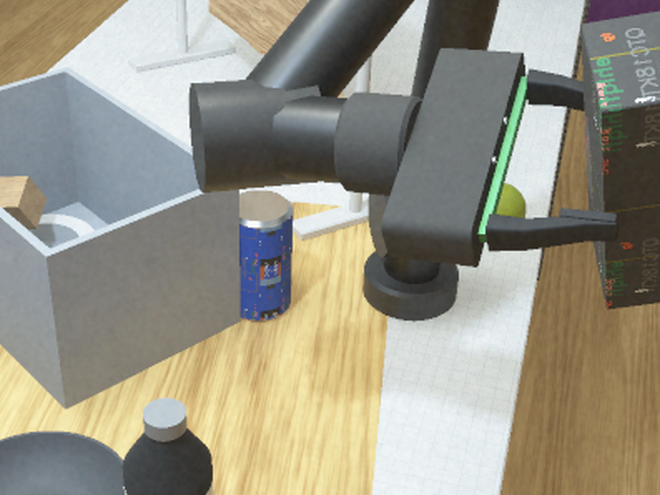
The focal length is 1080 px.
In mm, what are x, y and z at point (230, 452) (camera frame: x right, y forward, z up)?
(-87, 955, -180)

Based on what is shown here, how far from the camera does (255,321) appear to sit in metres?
1.106

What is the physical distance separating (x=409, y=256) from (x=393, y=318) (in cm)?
45.0

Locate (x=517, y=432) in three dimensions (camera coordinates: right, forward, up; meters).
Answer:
(0.331, 1.906, -0.327)

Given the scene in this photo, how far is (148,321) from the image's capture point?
1013 mm

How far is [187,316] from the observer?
104.6 cm

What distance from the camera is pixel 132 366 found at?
102.5 cm

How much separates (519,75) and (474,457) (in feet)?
1.262

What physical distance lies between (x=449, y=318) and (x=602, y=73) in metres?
0.563

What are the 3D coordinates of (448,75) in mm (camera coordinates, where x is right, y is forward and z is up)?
(79, 723, 115)

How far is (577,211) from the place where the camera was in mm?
643

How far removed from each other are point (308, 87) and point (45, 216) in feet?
1.827

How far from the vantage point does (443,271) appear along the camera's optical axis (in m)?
1.131

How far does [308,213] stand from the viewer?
4.189ft

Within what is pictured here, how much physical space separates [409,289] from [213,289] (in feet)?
0.656

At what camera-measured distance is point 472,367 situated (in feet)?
3.480

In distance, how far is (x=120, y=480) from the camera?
0.890 meters
